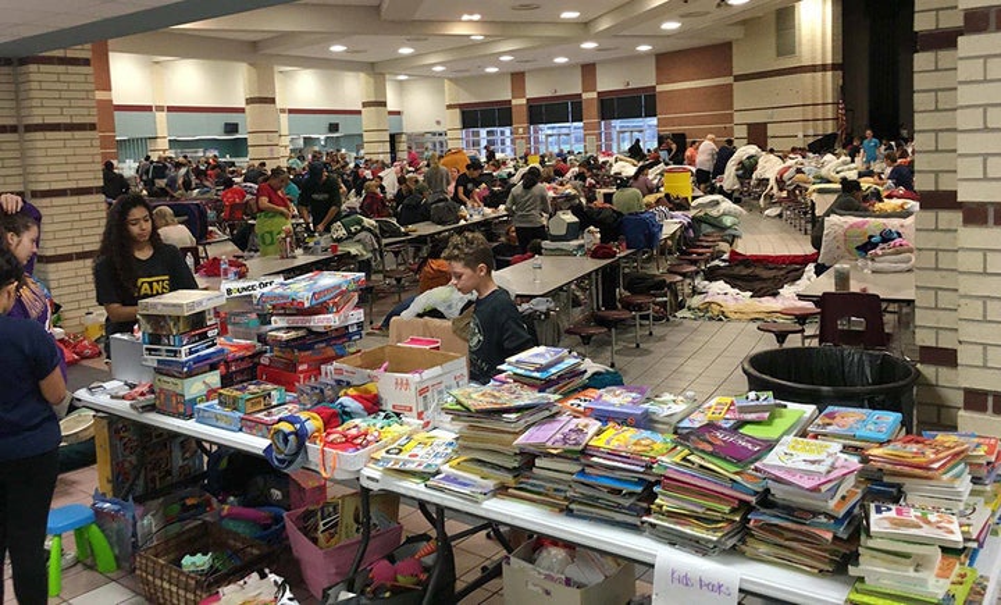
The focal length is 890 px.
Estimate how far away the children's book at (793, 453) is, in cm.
248.0
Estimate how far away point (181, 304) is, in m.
4.051
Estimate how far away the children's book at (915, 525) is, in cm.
225.2
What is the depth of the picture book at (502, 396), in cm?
311.3
